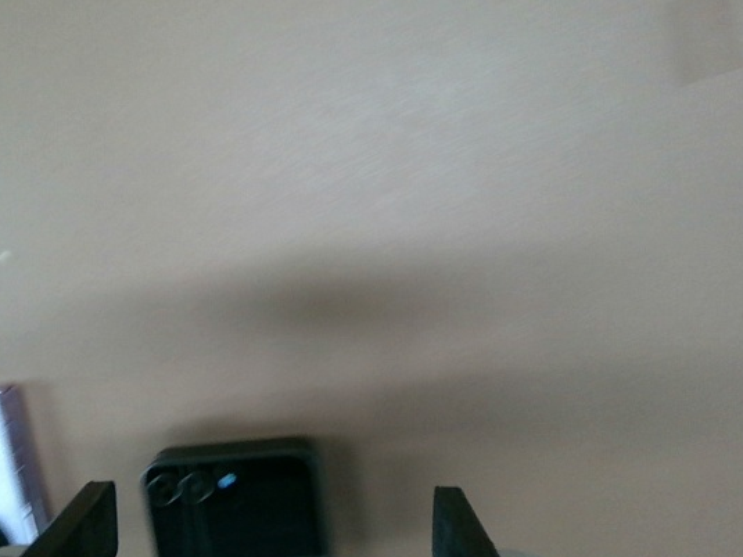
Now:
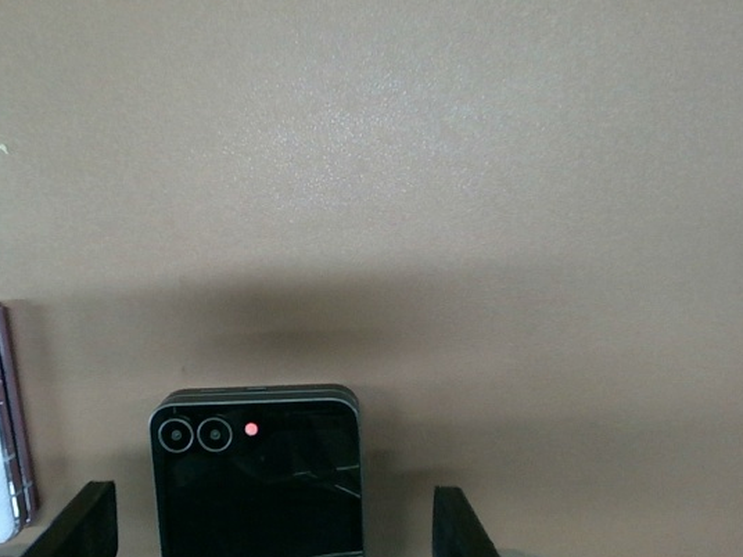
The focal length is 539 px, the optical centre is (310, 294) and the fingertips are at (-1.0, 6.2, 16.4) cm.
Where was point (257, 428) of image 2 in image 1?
[233, 478]
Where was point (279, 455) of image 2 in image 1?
[253, 500]
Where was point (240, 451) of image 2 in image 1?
[218, 498]
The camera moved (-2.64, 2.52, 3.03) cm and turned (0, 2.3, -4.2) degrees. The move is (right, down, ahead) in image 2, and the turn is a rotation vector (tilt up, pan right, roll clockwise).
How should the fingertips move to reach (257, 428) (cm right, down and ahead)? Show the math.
Match in image 1: (233, 478)
Lens distortion: small
Corrected for the turn = (233, 478) rotated by (0, -2.3, 4.2) degrees = (197, 472)
Shift in x = 197 - 257 = -60 px
Pixels from centre = 197 - 310 = -113 px
Depth = (focal length × move right - pixels from centre × move ahead) / shift = (539 × (-2.64) - (-113) × 3.03) / (-60) = (-1422.96 - (-342.39)) / (-60) = -1080.57 / (-60) = 18.0 cm
Right of the camera = (x - centre x) × depth / focal length = (257 - 310) × 18.0 / 539 = -1.8 cm
Down from the camera = (y - centre y) × depth / focal length = (428 - 294) × 18.0 / 539 = 4.5 cm
From the fingertips = (right, down, depth) - fingertips = (-1.8, 4.5, 18.0) - (-1.0, 6.2, 16.4) = (-0.8, -1.7, 1.6) cm
If I closed now, would that point be between the fingertips? no
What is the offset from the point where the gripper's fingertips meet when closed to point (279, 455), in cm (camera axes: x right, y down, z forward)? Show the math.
Match in image 1: (253, 500)
Lens distortion: small
Corrected for the turn = (253, 500) rotated by (0, -2.3, 4.2) degrees = (216, 496)
Shift in x = 216 - 279 = -63 px
Pixels from centre = 216 - 310 = -94 px
Depth = (focal length × move right - pixels from centre × move ahead) / shift = (539 × (-2.64) - (-94) × 3.03) / (-63) = (-1422.96 - (-284.82)) / (-63) = -1138.14 / (-63) = 18.1 cm
Right of the camera = (x - centre x) × depth / focal length = (279 - 310) × 18.1 / 539 = -1.0 cm
Down from the camera = (y - centre y) × depth / focal length = (455 - 294) × 18.1 / 539 = 5.4 cm
From the fingertips = (right, down, depth) - fingertips = (-1.0, 5.4, 18.1) - (-1.0, 6.2, 16.4) = (0.0, -0.8, 1.7) cm
If I closed now, would that point be between the fingertips? no
